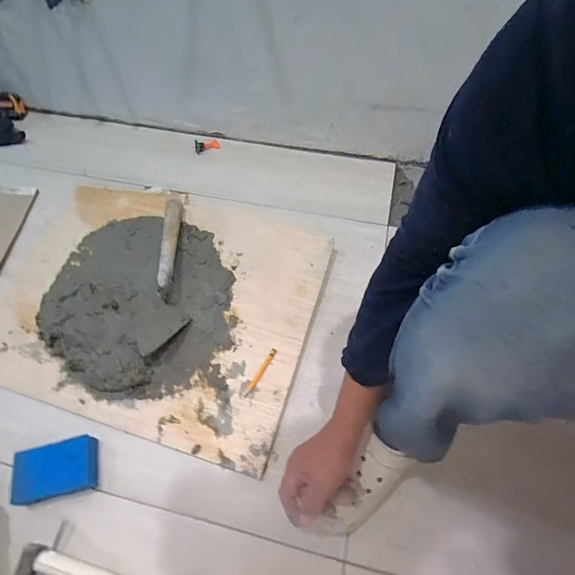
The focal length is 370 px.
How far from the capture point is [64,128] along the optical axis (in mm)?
971

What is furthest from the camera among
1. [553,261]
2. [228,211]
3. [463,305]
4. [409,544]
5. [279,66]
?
[228,211]

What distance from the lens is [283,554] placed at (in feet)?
1.705

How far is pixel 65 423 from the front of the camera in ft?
1.986

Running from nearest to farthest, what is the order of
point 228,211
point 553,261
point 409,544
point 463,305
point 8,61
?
point 553,261 → point 463,305 → point 409,544 → point 228,211 → point 8,61

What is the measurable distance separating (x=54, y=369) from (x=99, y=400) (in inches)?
4.20

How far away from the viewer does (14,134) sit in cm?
97.6

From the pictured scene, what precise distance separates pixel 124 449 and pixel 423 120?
2.731ft

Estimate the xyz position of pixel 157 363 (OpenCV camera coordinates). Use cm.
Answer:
(-22.1, 12.8, 63.4)

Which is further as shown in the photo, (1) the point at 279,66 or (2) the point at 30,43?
(2) the point at 30,43

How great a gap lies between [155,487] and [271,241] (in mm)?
472

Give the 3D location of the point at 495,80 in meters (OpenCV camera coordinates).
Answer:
(0.139, -0.139, 0.251)

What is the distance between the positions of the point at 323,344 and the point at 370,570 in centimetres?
32.9

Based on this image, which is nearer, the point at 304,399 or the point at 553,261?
the point at 553,261

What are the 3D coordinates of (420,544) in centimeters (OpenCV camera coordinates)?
(18.7, 36.0, 52.3)

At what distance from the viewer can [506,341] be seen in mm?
194

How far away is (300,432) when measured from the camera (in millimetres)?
603

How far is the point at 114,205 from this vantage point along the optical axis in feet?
2.657

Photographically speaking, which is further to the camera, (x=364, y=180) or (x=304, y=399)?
(x=364, y=180)

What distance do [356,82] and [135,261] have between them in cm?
56.4

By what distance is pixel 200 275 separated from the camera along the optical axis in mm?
715

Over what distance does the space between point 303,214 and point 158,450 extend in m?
0.546

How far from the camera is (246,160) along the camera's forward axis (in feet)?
3.007
